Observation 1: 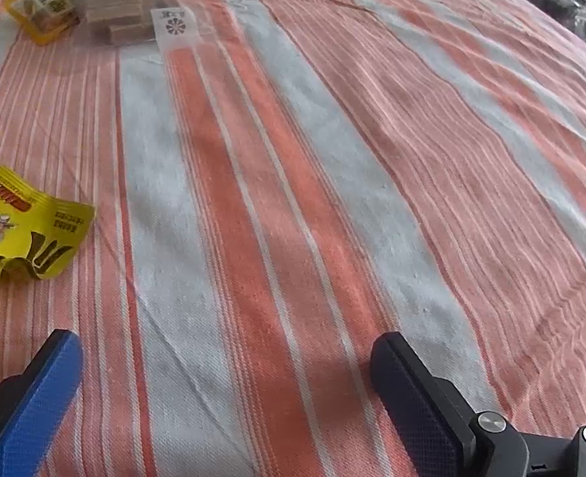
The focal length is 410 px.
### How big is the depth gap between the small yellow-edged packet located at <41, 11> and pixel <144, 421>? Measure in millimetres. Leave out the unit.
121

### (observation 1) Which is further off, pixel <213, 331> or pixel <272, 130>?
pixel <272, 130>

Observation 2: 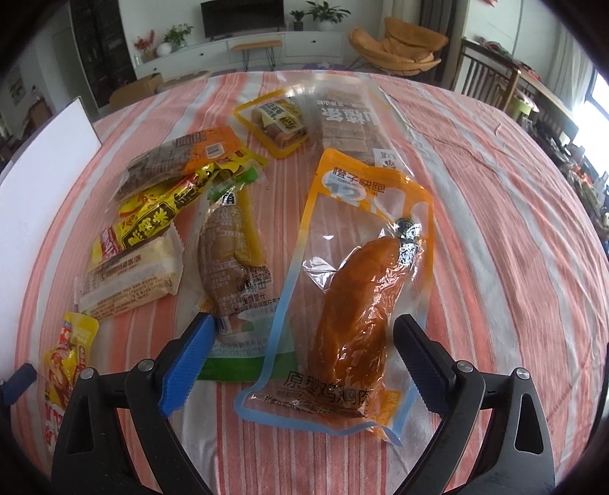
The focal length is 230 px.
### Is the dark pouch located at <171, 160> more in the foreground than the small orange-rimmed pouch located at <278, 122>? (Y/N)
Y

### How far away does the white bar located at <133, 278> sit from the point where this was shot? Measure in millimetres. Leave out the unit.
111

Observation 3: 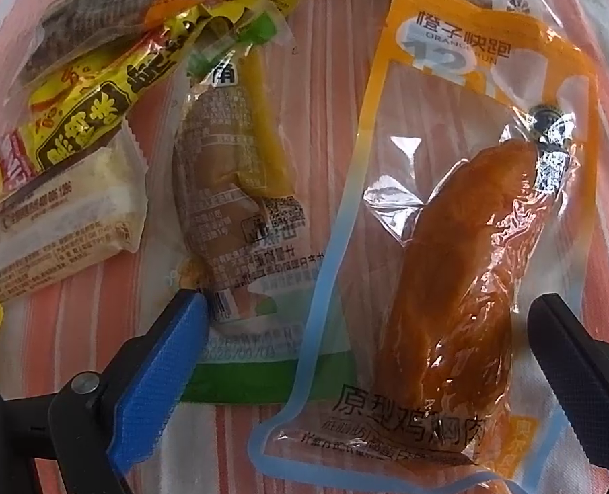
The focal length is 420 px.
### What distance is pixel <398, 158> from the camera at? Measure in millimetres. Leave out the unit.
133

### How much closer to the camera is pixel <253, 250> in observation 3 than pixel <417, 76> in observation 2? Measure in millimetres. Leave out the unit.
1410

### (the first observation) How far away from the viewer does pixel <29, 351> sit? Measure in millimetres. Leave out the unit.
106

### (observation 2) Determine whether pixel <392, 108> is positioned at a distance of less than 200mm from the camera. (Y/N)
N

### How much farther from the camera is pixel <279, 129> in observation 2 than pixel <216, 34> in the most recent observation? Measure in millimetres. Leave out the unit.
44

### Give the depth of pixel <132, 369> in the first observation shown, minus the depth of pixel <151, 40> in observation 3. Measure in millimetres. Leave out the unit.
-36

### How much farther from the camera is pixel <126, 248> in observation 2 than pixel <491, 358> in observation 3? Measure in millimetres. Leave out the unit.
35

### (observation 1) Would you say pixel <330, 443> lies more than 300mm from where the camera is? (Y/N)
N

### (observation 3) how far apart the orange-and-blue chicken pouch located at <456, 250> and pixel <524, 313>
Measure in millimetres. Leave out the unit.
35

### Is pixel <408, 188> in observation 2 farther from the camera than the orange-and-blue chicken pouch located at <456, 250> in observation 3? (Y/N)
Y

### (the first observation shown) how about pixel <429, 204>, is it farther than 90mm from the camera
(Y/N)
Y

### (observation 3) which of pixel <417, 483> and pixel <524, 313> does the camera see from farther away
pixel <524, 313>

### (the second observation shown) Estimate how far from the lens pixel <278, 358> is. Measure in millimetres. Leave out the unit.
108

